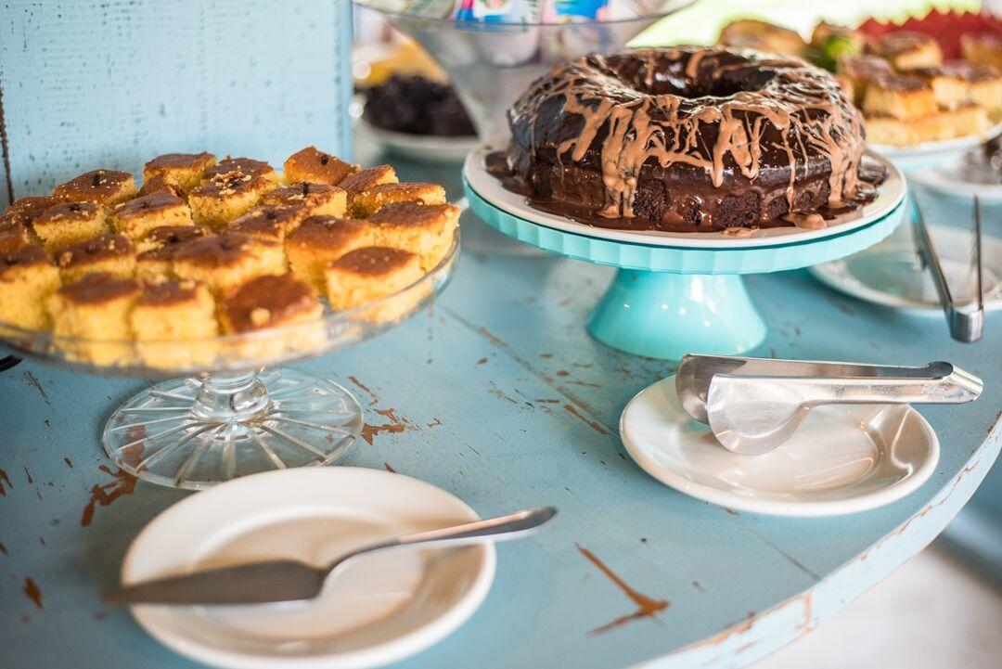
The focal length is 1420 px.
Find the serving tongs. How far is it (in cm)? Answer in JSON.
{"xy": [802, 388], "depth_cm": 86.3}
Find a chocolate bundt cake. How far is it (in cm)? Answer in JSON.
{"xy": [687, 143], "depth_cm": 94.9}
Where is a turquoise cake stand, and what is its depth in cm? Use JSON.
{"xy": [679, 282], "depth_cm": 104.1}
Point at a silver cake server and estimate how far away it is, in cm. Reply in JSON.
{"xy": [304, 575], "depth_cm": 75.2}
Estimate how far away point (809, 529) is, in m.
0.833
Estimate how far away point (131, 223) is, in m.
0.865
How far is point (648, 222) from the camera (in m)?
0.961
